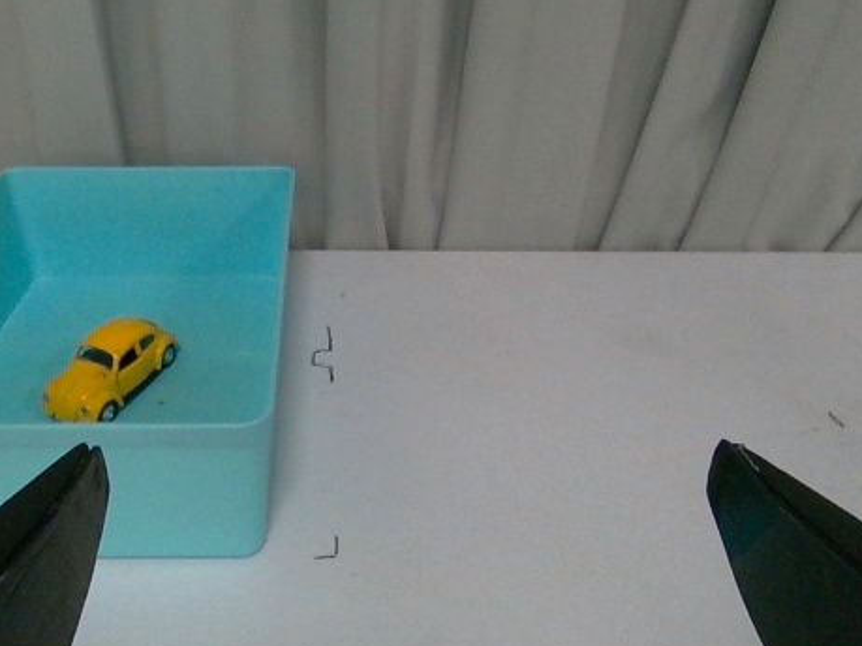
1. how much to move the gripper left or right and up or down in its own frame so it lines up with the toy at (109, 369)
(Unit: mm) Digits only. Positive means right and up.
(-141, -198)
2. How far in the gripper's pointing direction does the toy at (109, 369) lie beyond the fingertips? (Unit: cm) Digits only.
29.3
